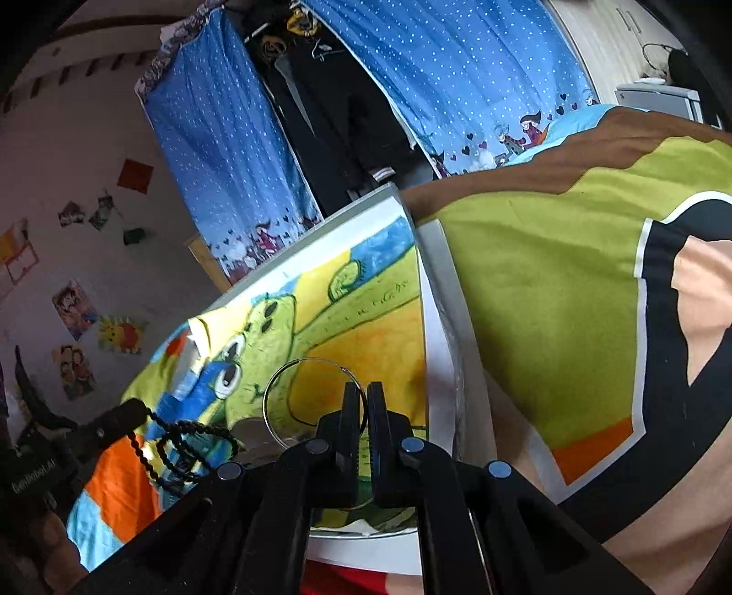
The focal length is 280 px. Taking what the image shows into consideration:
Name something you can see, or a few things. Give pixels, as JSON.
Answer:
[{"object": "thin silver hoop", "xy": [279, 403]}]

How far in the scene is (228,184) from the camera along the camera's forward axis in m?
0.967

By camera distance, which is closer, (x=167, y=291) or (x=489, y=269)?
(x=489, y=269)

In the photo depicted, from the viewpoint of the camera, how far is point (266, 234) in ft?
3.478

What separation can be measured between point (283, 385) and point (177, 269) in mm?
2352

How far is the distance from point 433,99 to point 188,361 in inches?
35.25

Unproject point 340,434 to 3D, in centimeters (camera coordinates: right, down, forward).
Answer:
(-0.6, 3.5, 8.1)

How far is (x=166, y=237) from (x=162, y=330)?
2.622 feet

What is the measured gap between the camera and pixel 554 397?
4.87 inches

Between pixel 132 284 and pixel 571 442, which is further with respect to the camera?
pixel 132 284

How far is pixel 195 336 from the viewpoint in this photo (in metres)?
0.358

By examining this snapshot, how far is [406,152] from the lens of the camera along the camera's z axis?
902 mm

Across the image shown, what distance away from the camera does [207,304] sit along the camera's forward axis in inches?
86.87

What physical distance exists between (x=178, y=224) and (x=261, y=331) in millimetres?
2443

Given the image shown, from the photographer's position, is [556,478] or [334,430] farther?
[556,478]

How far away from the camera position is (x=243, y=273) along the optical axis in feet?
3.983

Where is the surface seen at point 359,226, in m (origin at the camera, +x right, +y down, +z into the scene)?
(-0.002, -0.088, 0.257)

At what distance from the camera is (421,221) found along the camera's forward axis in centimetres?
24.6
